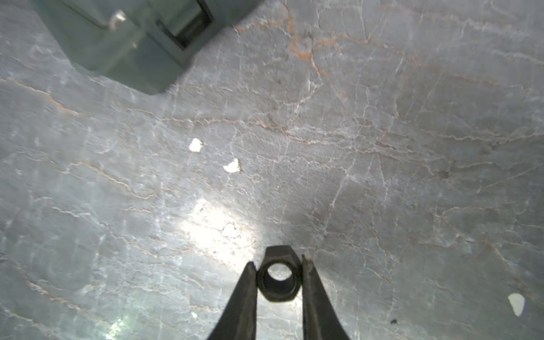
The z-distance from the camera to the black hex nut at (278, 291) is 90 mm.
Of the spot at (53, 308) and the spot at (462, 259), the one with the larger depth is the spot at (53, 308).
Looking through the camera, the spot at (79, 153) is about 141 mm away.
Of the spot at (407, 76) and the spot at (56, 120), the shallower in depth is the spot at (407, 76).
